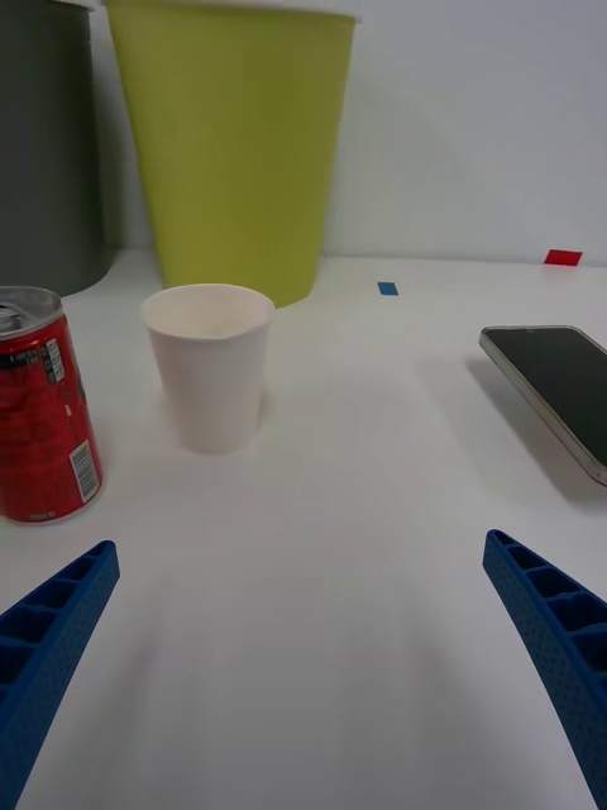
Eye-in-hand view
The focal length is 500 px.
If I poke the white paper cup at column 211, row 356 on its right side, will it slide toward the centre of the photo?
no
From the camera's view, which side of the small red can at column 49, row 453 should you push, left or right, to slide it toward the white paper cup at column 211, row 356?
left
